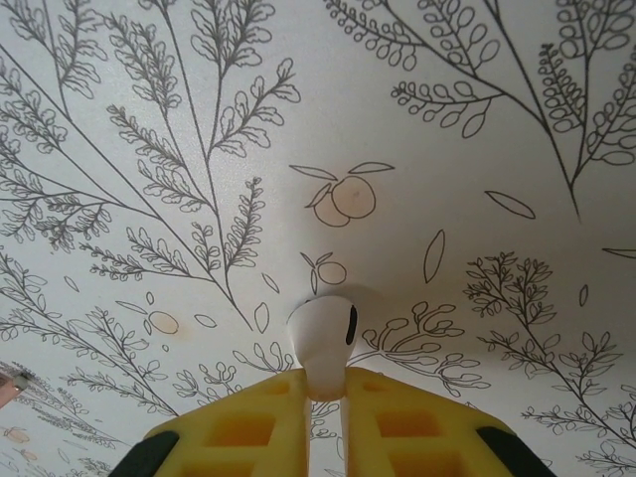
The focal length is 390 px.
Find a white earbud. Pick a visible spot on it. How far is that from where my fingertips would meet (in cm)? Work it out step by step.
Where the fingertips would meet: at (325, 386), depth ≈ 9.3 cm
White earbud: at (323, 339), depth ≈ 8.8 cm
Forward = object depth - fingertip depth = 8.8 - 9.3 = -0.5 cm
Right of the fingertips ≈ -0.1 cm
Down from the fingertips ≈ -1.3 cm
Straight-line distance = √(forward² + right² + down²) = √((-0.5)² + (-0.1)² + (-1.3)²) = 1.4 cm
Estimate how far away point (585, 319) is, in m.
0.085
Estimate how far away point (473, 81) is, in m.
0.063
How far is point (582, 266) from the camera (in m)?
0.078
